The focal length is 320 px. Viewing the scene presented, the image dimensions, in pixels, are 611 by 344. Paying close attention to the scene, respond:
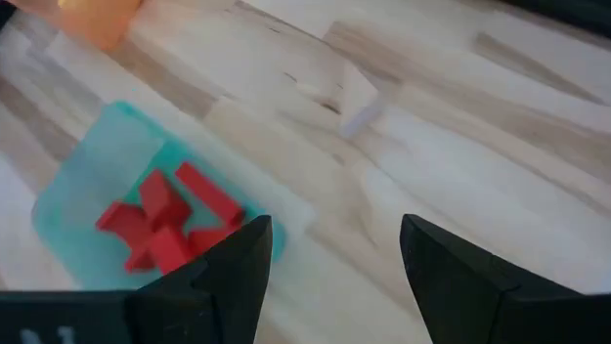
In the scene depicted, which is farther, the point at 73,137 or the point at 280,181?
the point at 73,137

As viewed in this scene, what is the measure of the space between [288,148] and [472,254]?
22.0cm

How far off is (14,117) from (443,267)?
52.3 cm

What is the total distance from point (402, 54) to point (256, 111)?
14.1cm

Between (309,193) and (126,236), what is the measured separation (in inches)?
6.69

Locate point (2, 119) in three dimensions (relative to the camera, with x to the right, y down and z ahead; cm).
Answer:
(-38.7, -6.7, 40.5)

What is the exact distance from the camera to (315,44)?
0.30 metres

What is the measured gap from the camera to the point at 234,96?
0.31 m

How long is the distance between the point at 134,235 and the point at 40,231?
0.07 meters

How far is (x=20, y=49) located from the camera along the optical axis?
42.8cm

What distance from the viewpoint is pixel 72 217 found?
28.2 centimetres

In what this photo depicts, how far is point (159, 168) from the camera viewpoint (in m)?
0.32

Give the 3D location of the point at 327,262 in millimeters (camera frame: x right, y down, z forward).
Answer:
(17, 72, 250)

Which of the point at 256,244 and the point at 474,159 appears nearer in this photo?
the point at 256,244

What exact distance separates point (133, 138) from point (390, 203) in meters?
0.24

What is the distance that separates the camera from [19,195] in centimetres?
36.5

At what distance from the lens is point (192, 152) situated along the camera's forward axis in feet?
1.02

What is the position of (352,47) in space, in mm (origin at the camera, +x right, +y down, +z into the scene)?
(43, -114, 287)

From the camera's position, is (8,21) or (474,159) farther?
(8,21)

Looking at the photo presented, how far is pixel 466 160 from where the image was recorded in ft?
0.78

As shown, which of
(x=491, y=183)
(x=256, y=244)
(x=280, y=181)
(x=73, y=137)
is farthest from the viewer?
(x=73, y=137)

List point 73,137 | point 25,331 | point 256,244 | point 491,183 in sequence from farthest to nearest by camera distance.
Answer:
point 73,137 > point 491,183 > point 256,244 > point 25,331

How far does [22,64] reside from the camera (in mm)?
418
